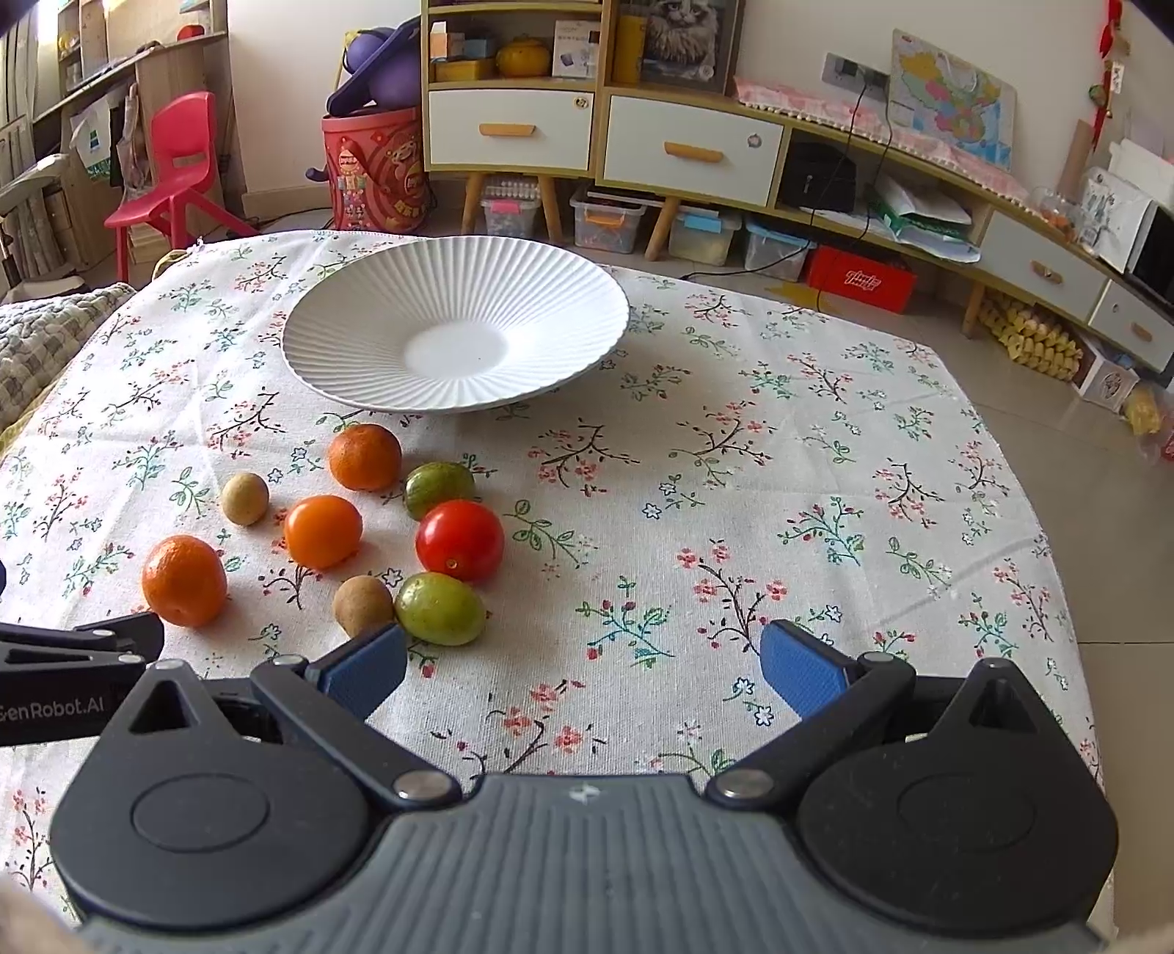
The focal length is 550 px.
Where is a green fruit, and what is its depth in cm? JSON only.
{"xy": [442, 610], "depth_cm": 19.8}
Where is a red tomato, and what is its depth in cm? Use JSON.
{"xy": [458, 538], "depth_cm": 21.4}
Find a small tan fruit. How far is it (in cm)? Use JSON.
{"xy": [246, 494], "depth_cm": 23.2}
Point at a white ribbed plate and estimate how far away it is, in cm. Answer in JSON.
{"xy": [462, 323], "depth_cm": 35.7}
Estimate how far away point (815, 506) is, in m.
0.284
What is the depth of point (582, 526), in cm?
26.1
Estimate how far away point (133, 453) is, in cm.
26.1
